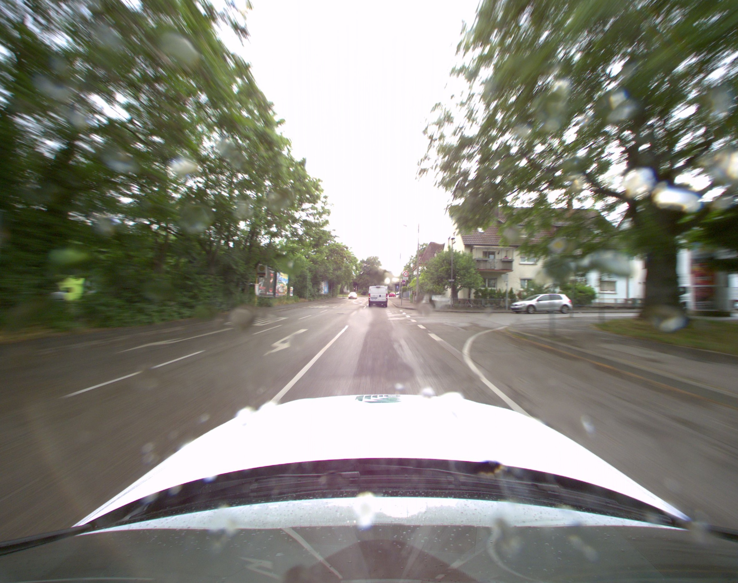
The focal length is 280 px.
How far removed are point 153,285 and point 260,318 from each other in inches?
233

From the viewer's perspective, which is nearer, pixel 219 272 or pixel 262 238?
pixel 219 272

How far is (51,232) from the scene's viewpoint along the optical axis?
7.90m

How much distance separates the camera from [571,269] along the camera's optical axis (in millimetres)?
9908

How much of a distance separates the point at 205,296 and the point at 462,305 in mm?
22039

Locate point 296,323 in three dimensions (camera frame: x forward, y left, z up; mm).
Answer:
(14068, 3945, -1697)

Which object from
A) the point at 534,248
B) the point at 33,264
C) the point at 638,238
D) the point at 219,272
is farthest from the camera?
the point at 219,272

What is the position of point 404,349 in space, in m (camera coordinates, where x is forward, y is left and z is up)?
(7.49, -0.82, -1.59)

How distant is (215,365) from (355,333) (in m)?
5.40

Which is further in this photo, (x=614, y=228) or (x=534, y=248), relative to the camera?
(x=534, y=248)

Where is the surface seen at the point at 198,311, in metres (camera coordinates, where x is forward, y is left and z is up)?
(13.89, 8.86, -1.07)

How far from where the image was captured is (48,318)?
320 inches

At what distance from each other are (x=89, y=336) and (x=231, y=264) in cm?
825

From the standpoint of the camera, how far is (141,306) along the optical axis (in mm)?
10870

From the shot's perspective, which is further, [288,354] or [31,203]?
[31,203]

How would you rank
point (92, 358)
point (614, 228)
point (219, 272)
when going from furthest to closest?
point (219, 272) > point (614, 228) > point (92, 358)

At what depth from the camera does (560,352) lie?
279 inches

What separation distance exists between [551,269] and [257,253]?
19.5 m

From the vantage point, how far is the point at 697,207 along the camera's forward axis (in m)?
10.7

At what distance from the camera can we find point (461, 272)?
24228 mm

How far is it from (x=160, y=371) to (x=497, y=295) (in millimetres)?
24253

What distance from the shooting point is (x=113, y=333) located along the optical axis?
880 cm

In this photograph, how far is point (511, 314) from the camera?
63.7 feet
